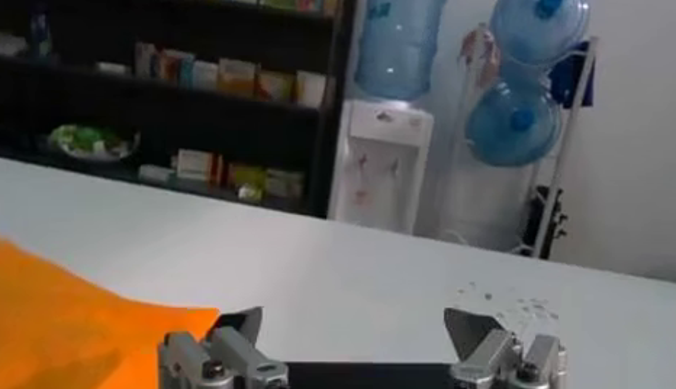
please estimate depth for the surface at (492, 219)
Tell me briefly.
6.4 ft from the camera.
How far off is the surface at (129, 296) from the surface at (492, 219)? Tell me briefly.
Around 5.6 ft, point to point.
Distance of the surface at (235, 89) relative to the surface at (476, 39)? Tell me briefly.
Just about 2.9 ft.
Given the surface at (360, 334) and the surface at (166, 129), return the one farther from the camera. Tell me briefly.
The more distant is the surface at (166, 129).
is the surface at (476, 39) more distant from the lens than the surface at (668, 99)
no
